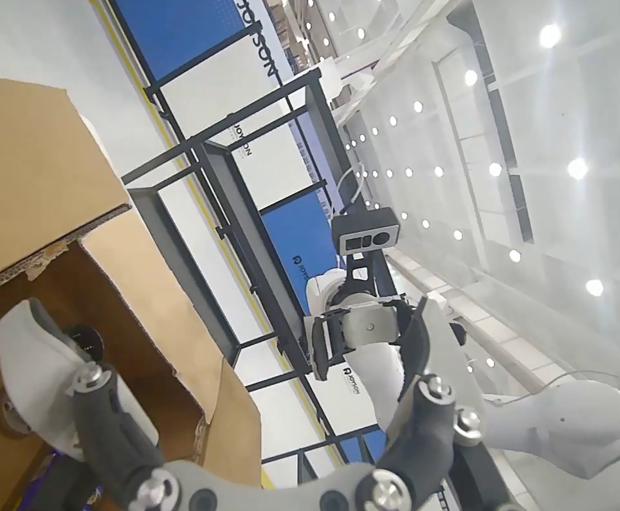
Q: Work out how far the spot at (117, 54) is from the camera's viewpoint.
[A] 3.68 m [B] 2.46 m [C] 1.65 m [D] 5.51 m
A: [B]
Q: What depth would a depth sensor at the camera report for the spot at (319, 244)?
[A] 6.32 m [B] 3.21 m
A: [B]
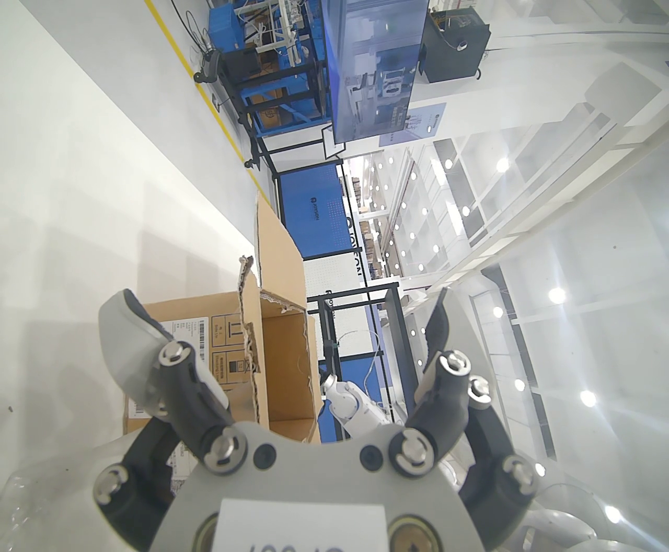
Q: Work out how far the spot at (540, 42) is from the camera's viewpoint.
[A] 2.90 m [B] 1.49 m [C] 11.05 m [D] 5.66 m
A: [A]
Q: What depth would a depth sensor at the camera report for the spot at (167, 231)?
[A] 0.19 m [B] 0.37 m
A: [B]
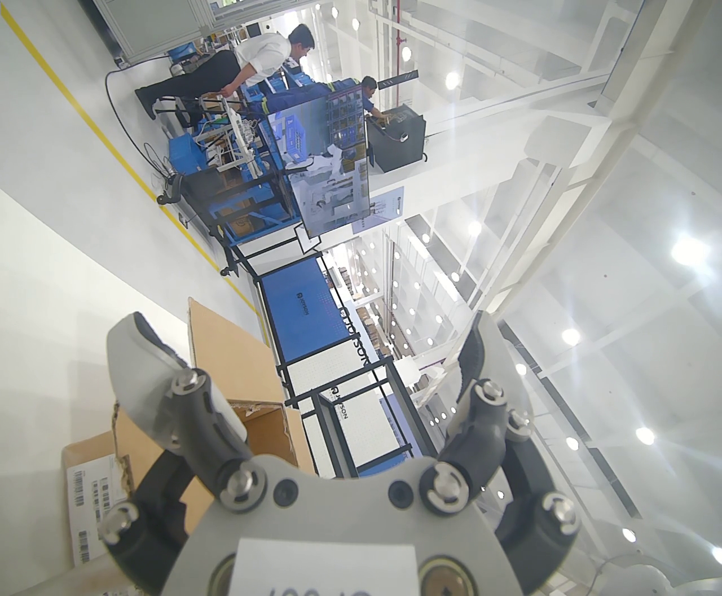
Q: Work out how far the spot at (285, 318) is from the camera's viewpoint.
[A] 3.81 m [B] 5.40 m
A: [A]
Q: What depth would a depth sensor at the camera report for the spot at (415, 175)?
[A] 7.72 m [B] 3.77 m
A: [B]
